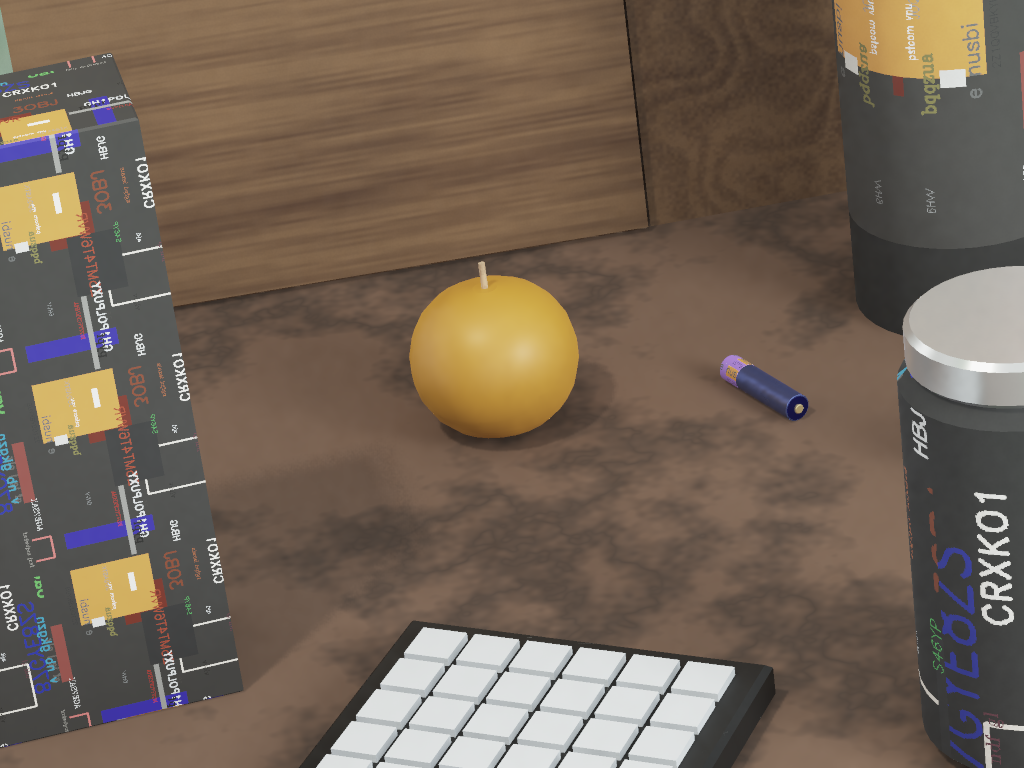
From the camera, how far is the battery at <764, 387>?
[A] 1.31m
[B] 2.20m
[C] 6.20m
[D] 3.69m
[A]
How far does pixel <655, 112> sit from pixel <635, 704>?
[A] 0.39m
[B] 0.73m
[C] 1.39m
[A]
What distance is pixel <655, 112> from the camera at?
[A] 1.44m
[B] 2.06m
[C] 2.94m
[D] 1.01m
[A]
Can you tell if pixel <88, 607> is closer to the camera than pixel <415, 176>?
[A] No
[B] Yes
[B]
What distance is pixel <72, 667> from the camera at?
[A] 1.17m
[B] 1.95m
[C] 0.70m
[A]
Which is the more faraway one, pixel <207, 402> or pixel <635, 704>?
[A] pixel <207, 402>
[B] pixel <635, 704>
[A]
